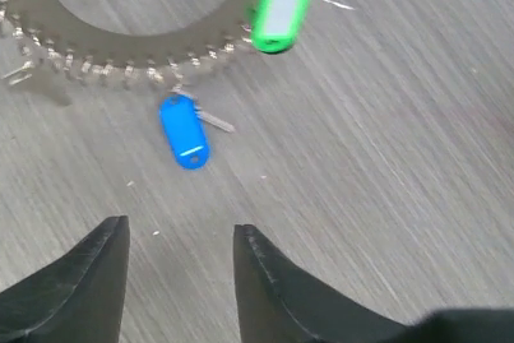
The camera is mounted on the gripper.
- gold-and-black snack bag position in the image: No gold-and-black snack bag in this image
- gripper approach distance the blue key: 5 inches
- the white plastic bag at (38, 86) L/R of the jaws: Can't see any white plastic bag
